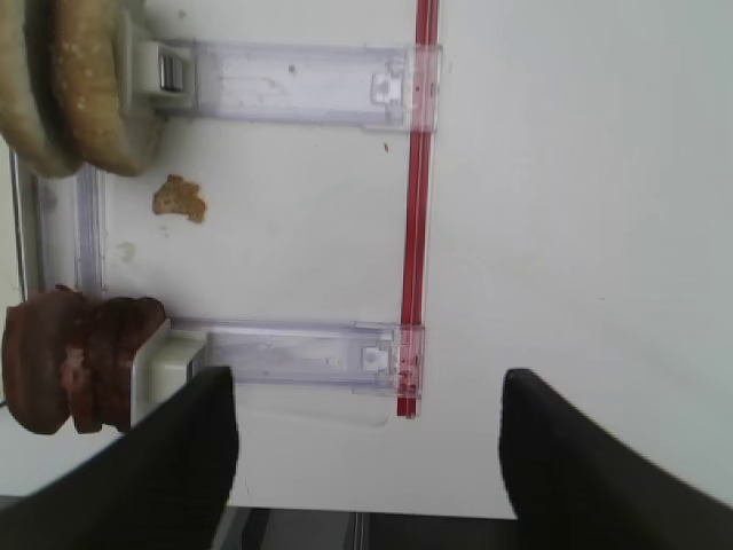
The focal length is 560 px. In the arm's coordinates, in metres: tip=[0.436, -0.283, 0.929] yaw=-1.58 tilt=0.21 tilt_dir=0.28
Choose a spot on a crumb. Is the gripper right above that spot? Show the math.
Crumb: pixel (176, 197)
Going straight down, the gripper lands at: (386, 265)
Gap right in the image ≈ -0.105 m
Gap up in the image ≈ 0.033 m
Image right, in the arm's axes = (cos(yaw), sin(yaw)) = (cos(-1.58), sin(-1.58)) = (-0.009, -1.000)
Image up, in the arm's axes = (-sin(yaw), cos(yaw)) = (1.000, -0.009)
Move = gap right * image right + gap up * image up = -0.105 * (-0.009, -1.000) + 0.033 * (1.000, -0.009) = (0.034, 0.105) m
New position = tip + move = (0.436, -0.283) + (0.034, 0.105) = (0.470, -0.178) m
Distance to move = sqrt(0.034^2 + 0.105^2) = 0.110 m
Lined up (within 0.02 m)? 0.110 >= 0.02, so no
